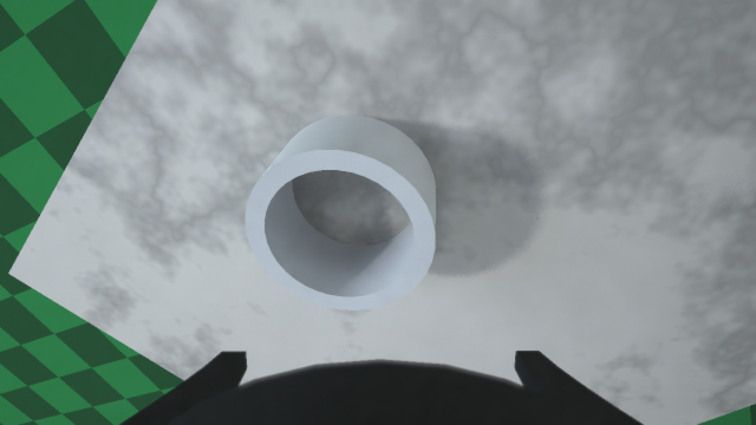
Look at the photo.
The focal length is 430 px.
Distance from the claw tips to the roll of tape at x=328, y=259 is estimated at 149 mm.
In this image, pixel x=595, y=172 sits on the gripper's right.
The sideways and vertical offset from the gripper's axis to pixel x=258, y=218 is 61 mm left and 10 mm up.
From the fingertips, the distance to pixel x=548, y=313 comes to 207 mm.
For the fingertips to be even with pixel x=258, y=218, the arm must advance 106 mm.
